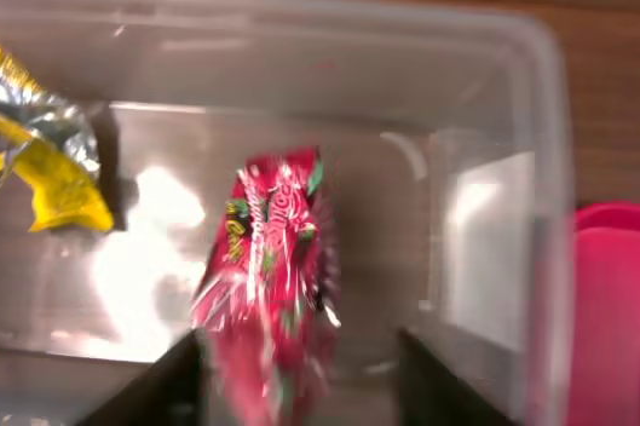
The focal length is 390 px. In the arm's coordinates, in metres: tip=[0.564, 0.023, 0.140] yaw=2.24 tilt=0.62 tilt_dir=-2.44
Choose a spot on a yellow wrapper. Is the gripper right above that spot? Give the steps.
Yellow wrapper: at (42, 154)
Going straight down, the gripper lands at: (305, 303)
Offset right in the image ≈ -0.146 m
Offset up in the image ≈ 0.081 m
Image right, in the arm's axes = (cos(yaw), sin(yaw)) = (cos(2.24), sin(2.24)) = (-0.620, 0.784)
Image up, in the arm's axes = (-sin(yaw), cos(yaw)) = (-0.784, -0.620)
Move = offset right × image right + offset up × image up = -0.146 × (-0.620, 0.784) + 0.081 × (-0.784, -0.620) = (0.027, -0.165) m
Target = tip + move = (0.564, 0.023) + (0.027, -0.165) = (0.591, -0.142) m
Distance to move = √(0.027² + (-0.165)²) = 0.167 m
Lined up (within 0.02 m)? 0.167 ≥ 0.02, so no
